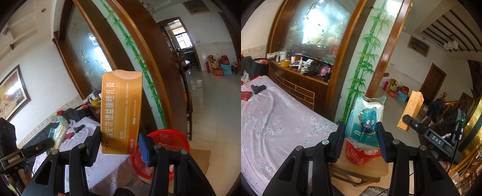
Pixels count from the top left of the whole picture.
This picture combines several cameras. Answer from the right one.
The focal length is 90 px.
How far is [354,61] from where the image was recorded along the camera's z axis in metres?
0.630

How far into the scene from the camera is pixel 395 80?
145.60 inches

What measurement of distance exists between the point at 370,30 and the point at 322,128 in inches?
26.34

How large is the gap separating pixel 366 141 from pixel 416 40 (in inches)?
178.25

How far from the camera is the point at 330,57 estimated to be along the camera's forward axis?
2.176 feet

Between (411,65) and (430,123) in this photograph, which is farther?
(411,65)

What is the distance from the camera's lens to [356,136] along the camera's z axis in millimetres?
119

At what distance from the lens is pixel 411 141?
169.1 centimetres

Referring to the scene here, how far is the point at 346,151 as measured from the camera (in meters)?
0.419

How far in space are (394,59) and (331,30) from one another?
3.588 metres

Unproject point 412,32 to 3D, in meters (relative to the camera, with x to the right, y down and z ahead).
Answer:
(2.104, -2.803, 2.610)

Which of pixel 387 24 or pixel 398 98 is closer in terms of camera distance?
pixel 387 24

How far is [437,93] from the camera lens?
10.974 feet

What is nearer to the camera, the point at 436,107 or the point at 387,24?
the point at 387,24

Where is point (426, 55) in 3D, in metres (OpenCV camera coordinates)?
(2.911, -1.977, 2.951)

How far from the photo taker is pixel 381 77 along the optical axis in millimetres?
493

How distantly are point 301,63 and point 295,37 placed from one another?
474 millimetres
